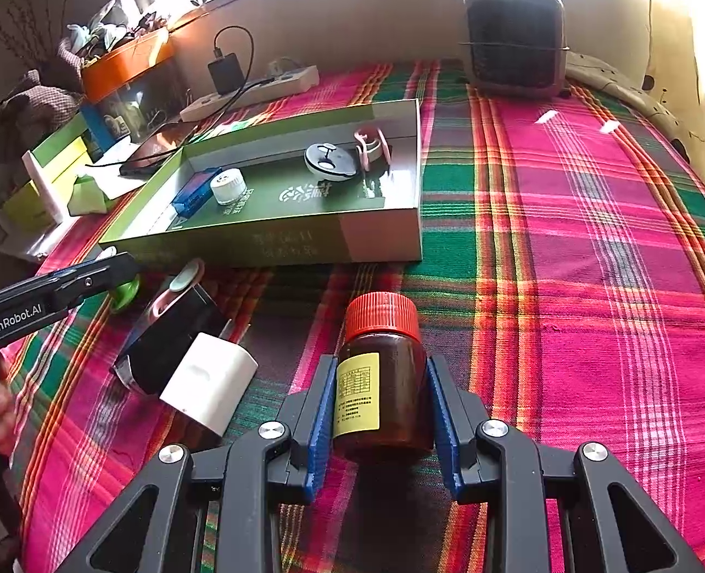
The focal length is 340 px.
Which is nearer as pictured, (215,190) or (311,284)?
(311,284)

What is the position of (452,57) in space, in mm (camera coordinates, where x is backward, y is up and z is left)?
(-445, 377, -157)

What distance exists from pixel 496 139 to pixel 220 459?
285 mm

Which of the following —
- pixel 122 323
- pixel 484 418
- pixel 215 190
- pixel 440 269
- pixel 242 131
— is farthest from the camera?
pixel 242 131

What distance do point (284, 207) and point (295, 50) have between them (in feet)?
1.55

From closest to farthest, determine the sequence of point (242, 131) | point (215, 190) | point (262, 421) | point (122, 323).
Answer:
point (262, 421) < point (122, 323) < point (215, 190) < point (242, 131)

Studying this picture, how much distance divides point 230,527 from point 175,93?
0.84 meters

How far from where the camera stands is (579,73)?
0.32 meters

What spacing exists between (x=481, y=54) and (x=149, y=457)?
442 mm

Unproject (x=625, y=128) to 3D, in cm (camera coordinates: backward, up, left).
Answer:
(-23.4, 16.3, -27.8)

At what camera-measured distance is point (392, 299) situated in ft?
0.39

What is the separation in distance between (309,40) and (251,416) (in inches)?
23.98

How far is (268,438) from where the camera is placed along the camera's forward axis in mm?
76

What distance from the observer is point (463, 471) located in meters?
0.07

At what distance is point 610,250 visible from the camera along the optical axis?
0.487 ft

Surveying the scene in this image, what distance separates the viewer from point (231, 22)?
48.3 centimetres

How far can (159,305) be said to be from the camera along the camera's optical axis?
0.17m

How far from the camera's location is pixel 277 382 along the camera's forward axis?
149 mm

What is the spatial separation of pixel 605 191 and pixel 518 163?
70mm

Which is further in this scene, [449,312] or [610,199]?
[610,199]

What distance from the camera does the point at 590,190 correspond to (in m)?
0.18

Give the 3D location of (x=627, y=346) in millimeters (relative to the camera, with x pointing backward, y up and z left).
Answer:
(-114, -28, -124)

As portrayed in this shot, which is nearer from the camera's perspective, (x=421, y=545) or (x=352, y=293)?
(x=421, y=545)
